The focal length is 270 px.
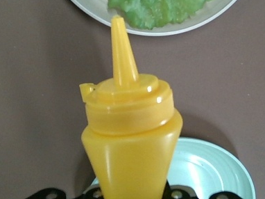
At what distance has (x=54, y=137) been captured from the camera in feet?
0.99

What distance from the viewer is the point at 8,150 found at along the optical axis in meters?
0.31

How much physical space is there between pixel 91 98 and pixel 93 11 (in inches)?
5.84

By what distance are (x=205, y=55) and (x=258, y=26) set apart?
0.06m

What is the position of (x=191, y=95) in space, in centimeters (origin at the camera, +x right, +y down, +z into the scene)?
(6.5, -0.4, 28.9)

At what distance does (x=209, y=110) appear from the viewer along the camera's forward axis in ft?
0.97

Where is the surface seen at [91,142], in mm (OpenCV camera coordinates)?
(-15, 16, 106)

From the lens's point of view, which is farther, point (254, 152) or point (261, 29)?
point (254, 152)

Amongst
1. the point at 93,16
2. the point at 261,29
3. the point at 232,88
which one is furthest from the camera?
the point at 232,88

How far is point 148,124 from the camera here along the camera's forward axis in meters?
0.10

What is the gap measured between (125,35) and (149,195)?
0.06 meters

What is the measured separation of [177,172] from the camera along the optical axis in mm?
314

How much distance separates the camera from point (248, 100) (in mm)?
293

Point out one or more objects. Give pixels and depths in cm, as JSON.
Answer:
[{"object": "bottle", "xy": [127, 138], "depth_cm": 10.2}]

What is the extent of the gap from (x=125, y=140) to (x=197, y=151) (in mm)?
212

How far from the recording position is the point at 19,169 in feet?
1.03

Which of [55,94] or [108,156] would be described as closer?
[108,156]

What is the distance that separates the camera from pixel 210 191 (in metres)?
0.33
